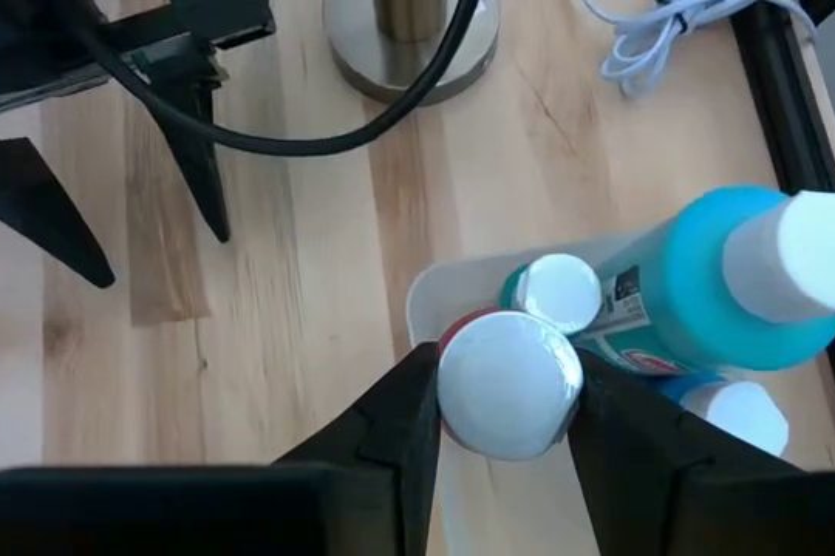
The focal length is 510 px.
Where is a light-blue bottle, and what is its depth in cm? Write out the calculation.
Location: (674, 326)
Edges: (734, 188), (742, 368)
Span in the image = √((742 - 734)² + (368 - 188)²) = 180 px
Actual span ≈ 4.8 cm
Depth = focal length × actual span / span in the image = 510 × 4.8 / 180 = 13.6 cm
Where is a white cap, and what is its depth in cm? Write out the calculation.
Location: (815, 255)
Edges: (803, 191), (822, 315)
Span in the image = √((822 - 803)² + (315 - 191)²) = 125 px
Actual span ≈ 2.6 cm
Depth = focal length × actual span / span in the image = 510 × 2.6 / 125 = 10.6 cm
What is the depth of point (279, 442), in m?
0.25
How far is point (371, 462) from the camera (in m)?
0.06
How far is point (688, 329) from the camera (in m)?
0.12
